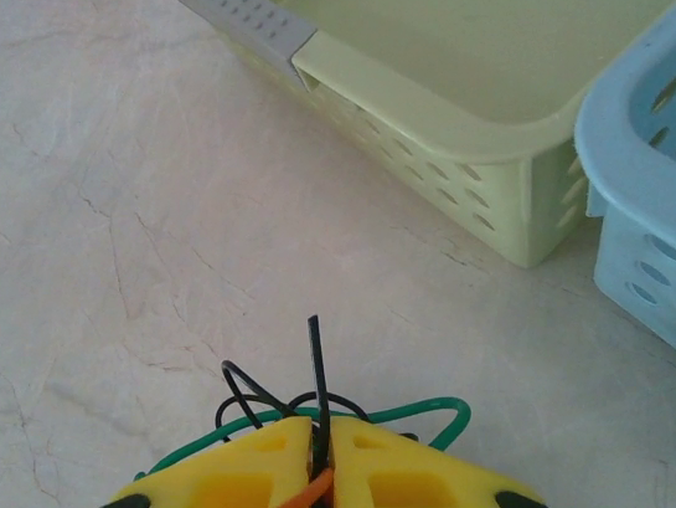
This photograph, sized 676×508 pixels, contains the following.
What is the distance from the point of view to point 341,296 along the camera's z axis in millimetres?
180

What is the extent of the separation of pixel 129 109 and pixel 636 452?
0.278 m

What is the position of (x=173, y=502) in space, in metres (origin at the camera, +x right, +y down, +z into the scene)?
(-0.022, 0.032, 0.062)

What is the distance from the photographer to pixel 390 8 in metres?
0.228

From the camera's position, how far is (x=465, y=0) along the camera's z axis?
214 millimetres

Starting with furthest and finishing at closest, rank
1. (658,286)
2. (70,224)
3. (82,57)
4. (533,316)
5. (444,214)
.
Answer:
(82,57), (70,224), (444,214), (533,316), (658,286)

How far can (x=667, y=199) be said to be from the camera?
0.240ft

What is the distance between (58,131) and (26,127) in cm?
3.5

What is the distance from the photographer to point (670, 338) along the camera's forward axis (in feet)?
0.429

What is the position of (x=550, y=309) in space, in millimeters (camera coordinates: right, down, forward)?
(66, 17, 154)

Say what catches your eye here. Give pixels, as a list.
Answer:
- black strand [316,370]

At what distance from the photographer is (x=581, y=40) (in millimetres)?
186

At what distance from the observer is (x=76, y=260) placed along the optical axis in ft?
0.780

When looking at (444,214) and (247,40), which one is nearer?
(247,40)

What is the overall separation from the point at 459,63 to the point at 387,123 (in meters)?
0.120

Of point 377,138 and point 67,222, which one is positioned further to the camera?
point 67,222

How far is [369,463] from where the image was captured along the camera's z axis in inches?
2.82

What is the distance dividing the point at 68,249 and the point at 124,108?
0.288 feet
